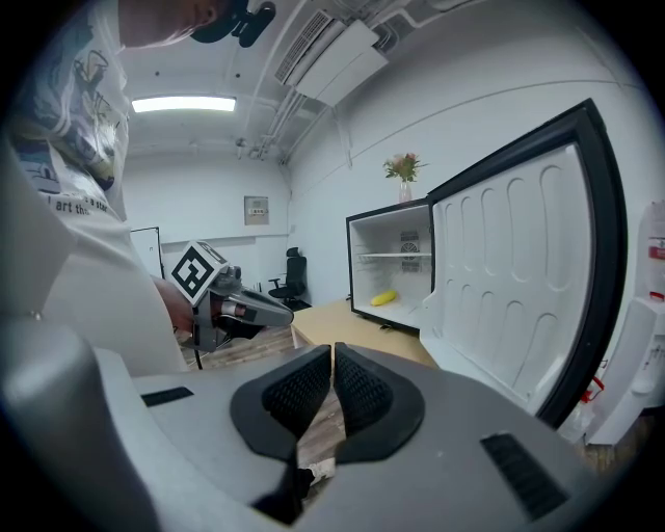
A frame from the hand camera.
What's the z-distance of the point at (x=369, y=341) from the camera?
The point at (x=369, y=341) appears at a camera distance of 0.542 meters.
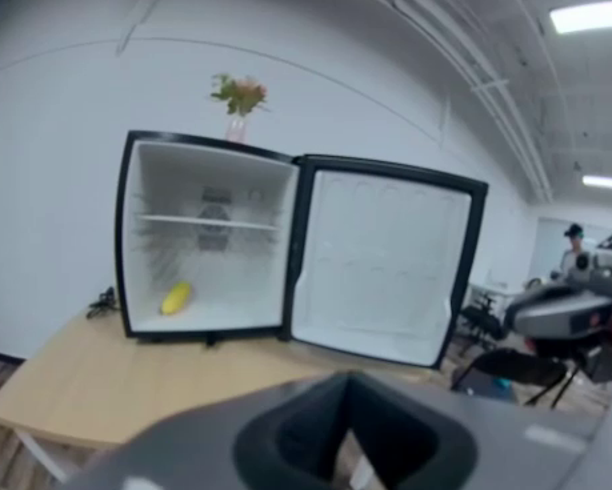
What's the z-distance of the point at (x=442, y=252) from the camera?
The point at (x=442, y=252) appears at a camera distance of 0.356 meters.
